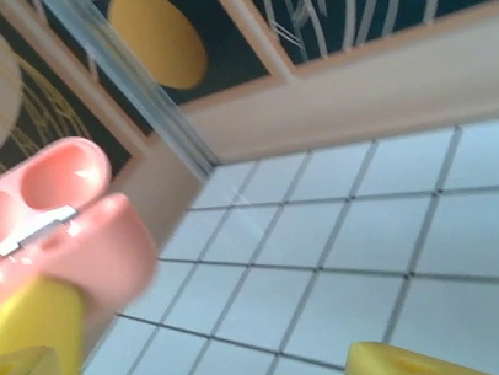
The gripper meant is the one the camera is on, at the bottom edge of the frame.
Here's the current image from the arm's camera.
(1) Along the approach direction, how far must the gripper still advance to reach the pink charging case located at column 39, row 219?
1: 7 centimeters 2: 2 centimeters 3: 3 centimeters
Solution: 1: 7 centimeters
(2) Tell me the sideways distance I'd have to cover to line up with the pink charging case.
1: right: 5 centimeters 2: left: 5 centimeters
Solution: 2: left: 5 centimeters
